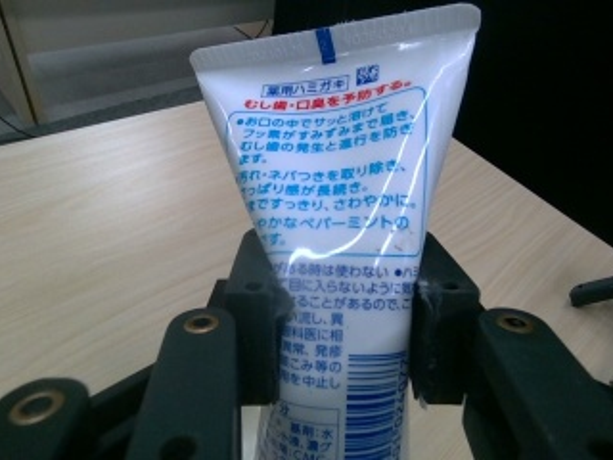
- Which is closer to the camera if you compare the spot at pixel (192, 158) and the spot at pixel (454, 422)?
- the spot at pixel (454, 422)
- Estimate the real-world distance between the spot at pixel (110, 374) and the spot at pixel (112, 35). Measure in cm.
- 144.5 cm
- Guess how far the spot at pixel (121, 292) is from the lens. Measure in cm.
- 30.7 cm
- Give me the range from the camera to the spot at pixel (136, 273). Measure in cm.
- 32.1 cm
- Please report the distance between the lens and the spot at pixel (112, 35). Measure in cm.
- 138.1 cm
- Check whether the spot at pixel (537, 129) lies at a greater depth than the spot at pixel (110, 374).
- yes
